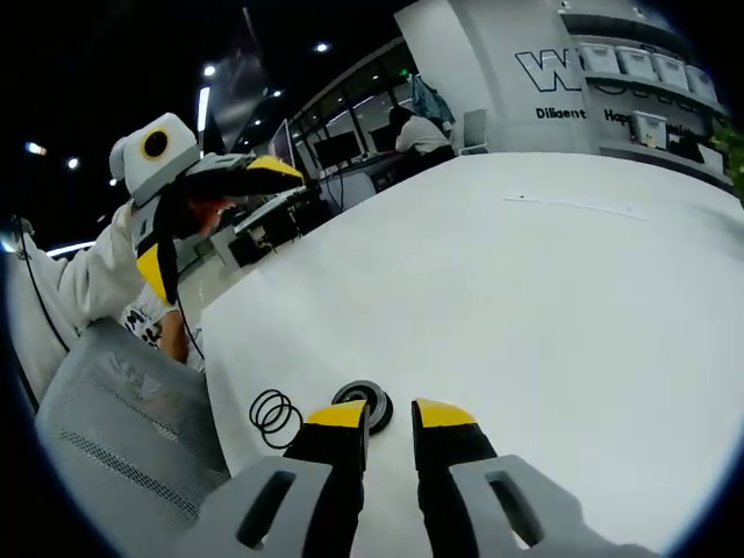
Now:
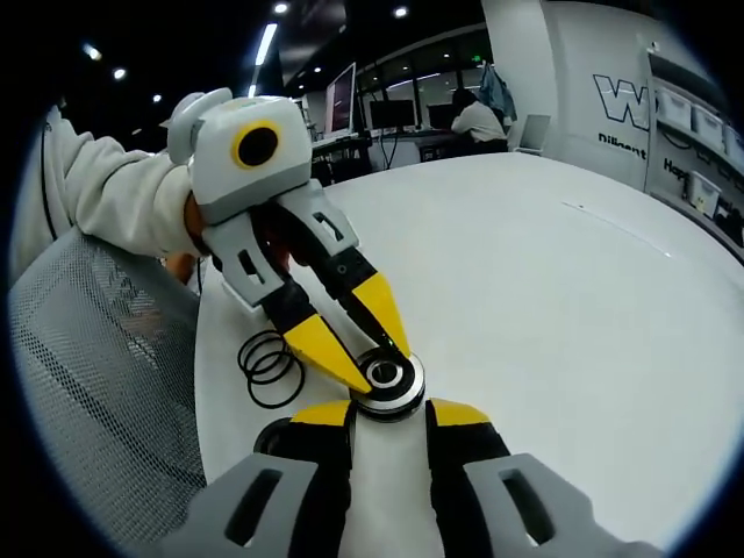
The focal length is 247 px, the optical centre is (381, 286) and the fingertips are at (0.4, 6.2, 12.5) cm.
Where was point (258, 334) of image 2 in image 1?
[262, 394]
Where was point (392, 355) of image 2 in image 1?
[363, 386]
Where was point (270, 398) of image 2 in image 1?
[280, 441]
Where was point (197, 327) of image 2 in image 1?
[209, 397]
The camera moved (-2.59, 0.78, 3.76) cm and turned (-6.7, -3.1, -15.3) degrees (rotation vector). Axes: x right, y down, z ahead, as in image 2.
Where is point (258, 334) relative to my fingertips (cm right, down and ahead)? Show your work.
Same point in image 1: (262, 394)
Lens distortion: too large to triangulate
Depth ~ 18.7 cm
Right of the camera ~ -10.3 cm
Down from the camera ~ 4.0 cm
From the fingertips = (right, down, depth) - fingertips = (-10.3, 4.0, 18.7) - (0.4, 6.2, 12.5) = (-10.7, -2.2, 6.2) cm
Between the fingers? no
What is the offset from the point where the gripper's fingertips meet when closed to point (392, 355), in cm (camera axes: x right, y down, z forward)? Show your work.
Same point in image 1: (363, 386)
Lens distortion: too large to triangulate
Depth ~ 13.3 cm
Right of the camera = (x - centre x) * depth / focal length = (392 - 381) * 13.3 / 247 = 0.6 cm
Down from the camera = (y - centre y) * depth / focal length = (355 - 286) * 13.3 / 247 = 3.7 cm
From the fingertips = (right, down, depth) - fingertips = (0.6, 3.7, 13.3) - (0.4, 6.2, 12.5) = (0.2, -2.5, 0.8) cm
Between the fingers? no
